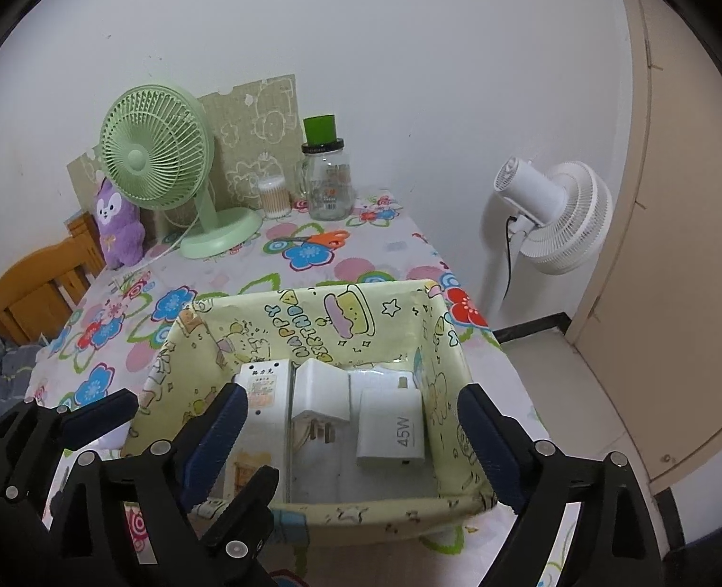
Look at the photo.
Query: distance camera the point at (460,186)
[centimetres]
Result: Estimated at 65.8 cm.
Query: Tell me the distance between the camera and the point at (418,549). [centimetres]
Result: Roughly 13.8 cm.
Query: Determine the distance from the point at (516,450) to the point at (288,466). [centimetres]
Result: Looks like 15.7 cm.
Query: Give the depth of the point at (302,91) relative to the camera. [centimetres]
Result: The camera is 47.0 cm from the point at (302,91).
Query: I'm wondering how far the point at (460,186) is from the point at (439,185). [centimetres]
Result: Looks like 5.9 cm.
Query: Along the viewing direction, how far away is the point at (516,450)? [centimetres]
Result: About 6.6 cm.
